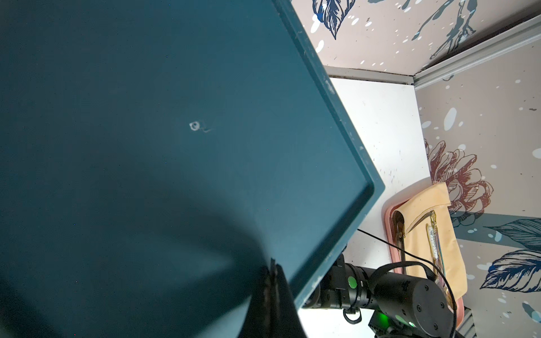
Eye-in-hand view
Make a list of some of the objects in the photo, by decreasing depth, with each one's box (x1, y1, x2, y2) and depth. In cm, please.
- beige fabric pouch: [391, 183, 467, 299], 49.4 cm
- pink plastic tray: [384, 200, 464, 327], 47.3 cm

